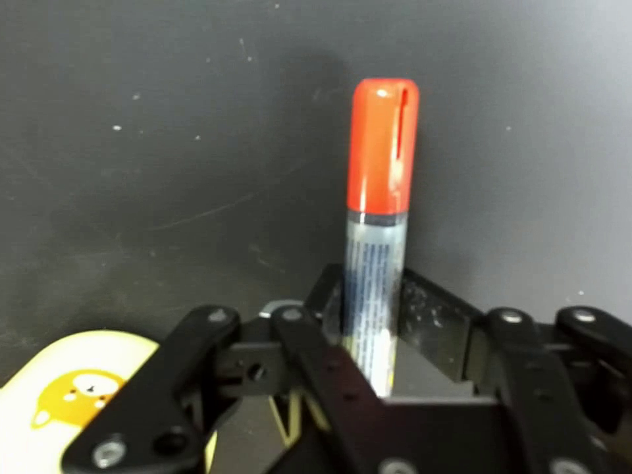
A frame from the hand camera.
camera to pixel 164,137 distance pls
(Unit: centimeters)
It's about 16.4 centimeters away.
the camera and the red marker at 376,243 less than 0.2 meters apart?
Yes.
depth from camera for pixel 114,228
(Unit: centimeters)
Close to 17.8 centimeters.
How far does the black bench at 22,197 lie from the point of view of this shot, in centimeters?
It's about 17.4 centimeters away.
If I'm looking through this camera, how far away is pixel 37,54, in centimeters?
Pixel 37,54 sits about 15.5 centimeters away.
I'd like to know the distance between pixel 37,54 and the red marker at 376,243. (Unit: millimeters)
My estimate is 127 millimeters.
